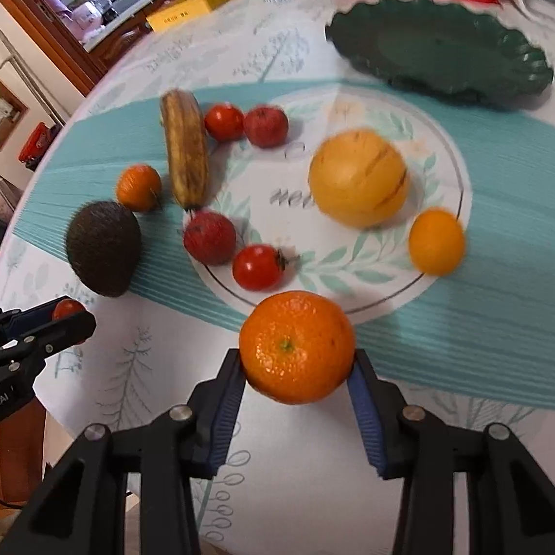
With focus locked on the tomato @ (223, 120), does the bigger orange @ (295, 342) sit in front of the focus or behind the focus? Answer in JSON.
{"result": "in front of the focus"}
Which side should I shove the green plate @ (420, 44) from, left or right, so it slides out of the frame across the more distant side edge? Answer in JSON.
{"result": "right"}
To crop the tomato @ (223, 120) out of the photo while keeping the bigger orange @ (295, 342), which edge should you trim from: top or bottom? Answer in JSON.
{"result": "top"}
